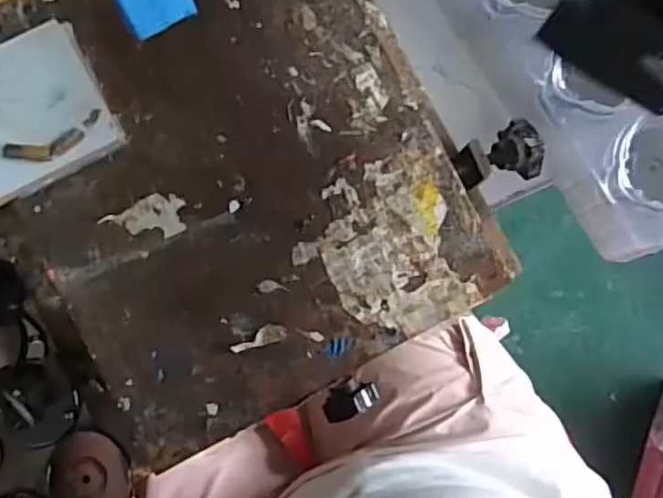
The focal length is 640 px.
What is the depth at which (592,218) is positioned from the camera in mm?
426

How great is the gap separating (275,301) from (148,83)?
0.482ft

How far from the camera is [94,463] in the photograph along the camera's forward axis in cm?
38.9

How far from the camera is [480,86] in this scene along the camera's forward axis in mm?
454

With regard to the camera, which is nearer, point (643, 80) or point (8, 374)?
point (643, 80)

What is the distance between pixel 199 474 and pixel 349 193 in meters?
0.243

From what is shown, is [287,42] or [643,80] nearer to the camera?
[643,80]

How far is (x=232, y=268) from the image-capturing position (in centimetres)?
36.6

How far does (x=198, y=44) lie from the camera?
1.224 feet

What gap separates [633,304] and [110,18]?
1043mm

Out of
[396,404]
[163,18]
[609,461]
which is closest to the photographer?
[163,18]

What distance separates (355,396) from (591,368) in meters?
0.914

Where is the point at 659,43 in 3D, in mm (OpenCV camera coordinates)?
(144, -90, 286)

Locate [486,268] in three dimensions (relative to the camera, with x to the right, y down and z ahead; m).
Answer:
(0.091, 0.011, 0.378)

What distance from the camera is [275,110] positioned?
0.376m

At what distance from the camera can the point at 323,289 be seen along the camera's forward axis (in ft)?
1.209

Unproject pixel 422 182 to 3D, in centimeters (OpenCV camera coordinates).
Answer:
(5.4, -3.9, 38.0)

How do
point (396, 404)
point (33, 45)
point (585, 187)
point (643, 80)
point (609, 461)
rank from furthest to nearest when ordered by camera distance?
point (609, 461)
point (396, 404)
point (585, 187)
point (33, 45)
point (643, 80)

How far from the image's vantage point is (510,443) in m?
0.460

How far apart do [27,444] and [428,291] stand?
268 millimetres

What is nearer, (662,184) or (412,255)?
(412,255)

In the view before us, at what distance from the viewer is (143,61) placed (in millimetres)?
369
